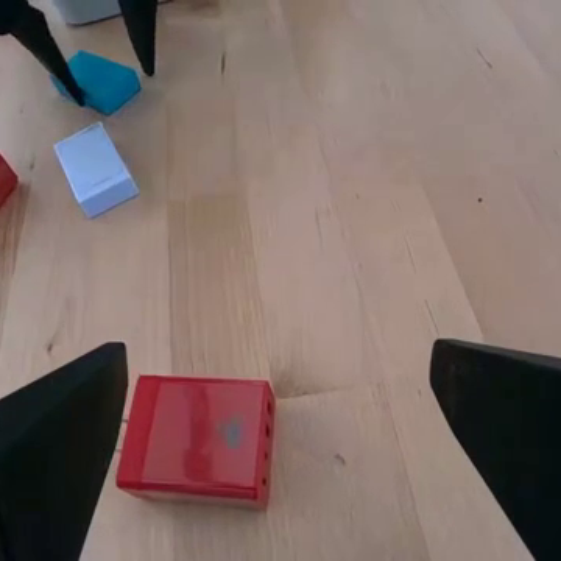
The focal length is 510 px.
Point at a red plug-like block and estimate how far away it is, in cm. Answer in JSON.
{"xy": [200, 429], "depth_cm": 19.4}
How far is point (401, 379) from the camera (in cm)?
21.7
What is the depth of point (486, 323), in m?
0.223
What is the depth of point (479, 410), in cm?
9.0
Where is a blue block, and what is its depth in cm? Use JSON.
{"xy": [106, 78], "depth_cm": 35.8}
